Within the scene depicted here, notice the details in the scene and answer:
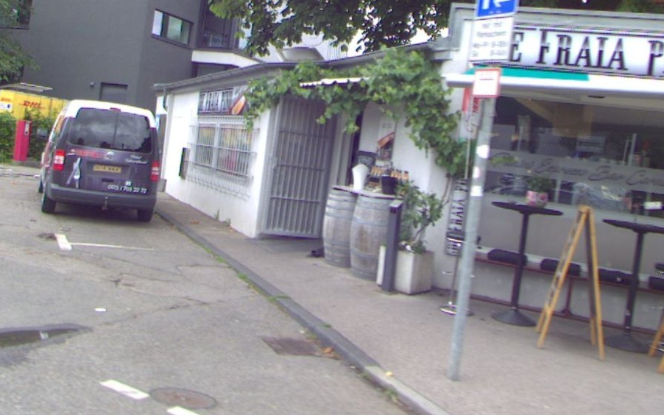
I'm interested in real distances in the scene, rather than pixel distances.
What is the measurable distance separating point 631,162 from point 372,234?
2.97 metres

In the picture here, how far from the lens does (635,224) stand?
26.8 feet

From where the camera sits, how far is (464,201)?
8.51 meters

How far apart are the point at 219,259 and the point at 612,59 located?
506cm

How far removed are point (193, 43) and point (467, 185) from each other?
22.9m

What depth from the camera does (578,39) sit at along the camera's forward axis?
318 inches

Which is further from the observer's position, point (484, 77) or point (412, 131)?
point (412, 131)

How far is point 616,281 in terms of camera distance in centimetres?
783

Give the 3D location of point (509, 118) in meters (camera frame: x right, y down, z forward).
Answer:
(2.63, -1.29, 10.93)

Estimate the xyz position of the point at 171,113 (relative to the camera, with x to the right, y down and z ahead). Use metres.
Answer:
(-3.89, -2.17, 17.17)

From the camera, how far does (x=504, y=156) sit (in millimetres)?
8606

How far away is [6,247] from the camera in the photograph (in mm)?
8126

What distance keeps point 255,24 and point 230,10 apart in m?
1.10

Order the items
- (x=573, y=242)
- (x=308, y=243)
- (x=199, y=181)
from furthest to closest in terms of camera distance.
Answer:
1. (x=199, y=181)
2. (x=308, y=243)
3. (x=573, y=242)

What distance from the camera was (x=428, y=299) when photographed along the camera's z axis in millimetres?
8095

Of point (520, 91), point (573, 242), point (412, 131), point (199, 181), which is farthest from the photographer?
point (199, 181)

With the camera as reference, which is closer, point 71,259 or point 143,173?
point 71,259

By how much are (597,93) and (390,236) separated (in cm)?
295

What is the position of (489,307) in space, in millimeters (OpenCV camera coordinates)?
(1676, 1024, 8005)

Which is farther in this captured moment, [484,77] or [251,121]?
[251,121]

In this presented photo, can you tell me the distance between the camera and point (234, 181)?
12.0 m

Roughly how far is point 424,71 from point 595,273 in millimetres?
2989

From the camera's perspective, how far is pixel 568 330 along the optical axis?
24.8ft
